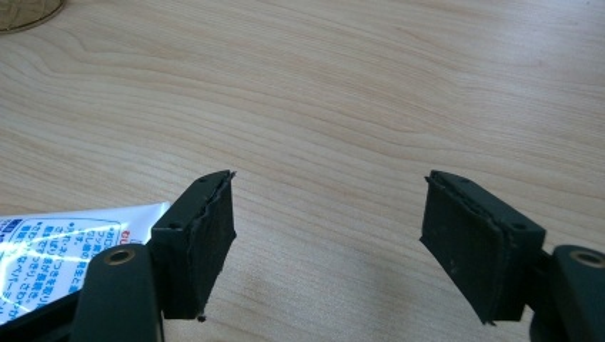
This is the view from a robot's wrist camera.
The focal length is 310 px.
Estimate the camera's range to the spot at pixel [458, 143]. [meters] 0.163 m
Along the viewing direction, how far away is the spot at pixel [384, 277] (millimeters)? 124 mm
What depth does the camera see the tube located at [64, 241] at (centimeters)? 11.1 cm
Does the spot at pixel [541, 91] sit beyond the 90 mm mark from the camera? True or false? True
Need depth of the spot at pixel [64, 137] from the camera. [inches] 6.5 in
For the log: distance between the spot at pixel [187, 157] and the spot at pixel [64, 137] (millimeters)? 70 mm
